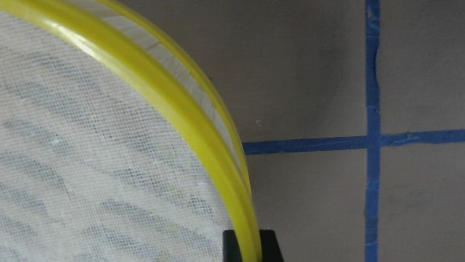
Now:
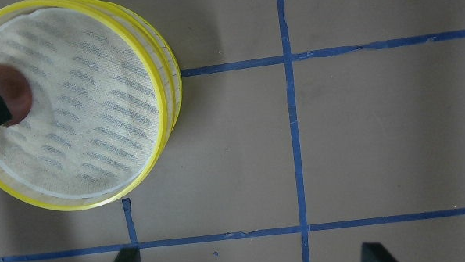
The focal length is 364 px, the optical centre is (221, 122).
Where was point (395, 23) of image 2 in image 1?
out of view
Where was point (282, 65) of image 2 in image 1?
[363, 151]
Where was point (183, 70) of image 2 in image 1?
hidden
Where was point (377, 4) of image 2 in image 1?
out of view
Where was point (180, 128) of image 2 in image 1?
hidden
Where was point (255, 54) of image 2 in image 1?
[318, 130]
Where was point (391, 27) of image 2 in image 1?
out of view
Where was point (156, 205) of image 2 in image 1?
out of view
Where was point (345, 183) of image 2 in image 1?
out of view
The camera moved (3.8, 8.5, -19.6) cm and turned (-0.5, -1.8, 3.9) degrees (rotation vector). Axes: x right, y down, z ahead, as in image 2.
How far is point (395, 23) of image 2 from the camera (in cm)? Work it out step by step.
Same point in image 1: out of view, so can't triangulate
Depth ~ 44.4 cm
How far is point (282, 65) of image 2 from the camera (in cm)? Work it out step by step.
Same point in image 1: (363, 151)
Lens distortion: small
Corrected for the turn = (363, 151) rotated by (0.5, 1.8, -3.9) degrees = (378, 138)
Parallax in x = 378 - 282 = 96 px
Pixels from centre = 378 - 221 = 157 px
Depth = (focal length * move right - pixels from centre * move ahead) / parallax = (364 * 3.8 - 157 * (-19.6)) / 96 = (1383.2 - (-3077.2)) / 96 = 4460.4 / 96 = 46.5 cm
